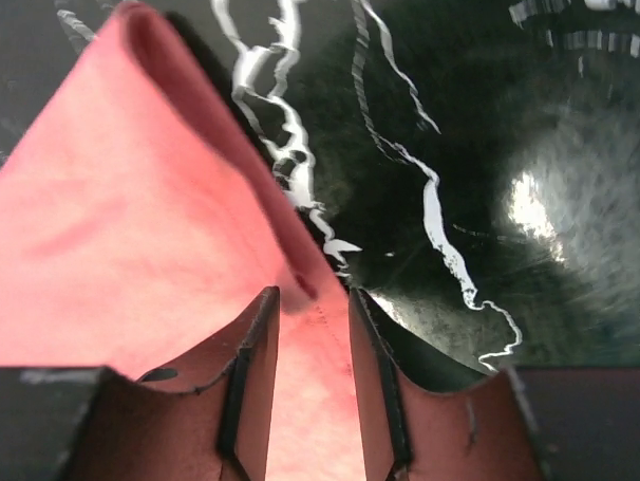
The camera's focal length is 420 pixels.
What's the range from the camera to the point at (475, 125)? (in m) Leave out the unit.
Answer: 0.127
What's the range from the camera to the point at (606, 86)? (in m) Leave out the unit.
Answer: 0.114
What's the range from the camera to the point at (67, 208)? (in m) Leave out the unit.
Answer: 0.184
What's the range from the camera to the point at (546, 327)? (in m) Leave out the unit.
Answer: 0.139
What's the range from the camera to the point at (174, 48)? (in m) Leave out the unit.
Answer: 0.143
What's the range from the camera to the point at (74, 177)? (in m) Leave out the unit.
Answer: 0.175
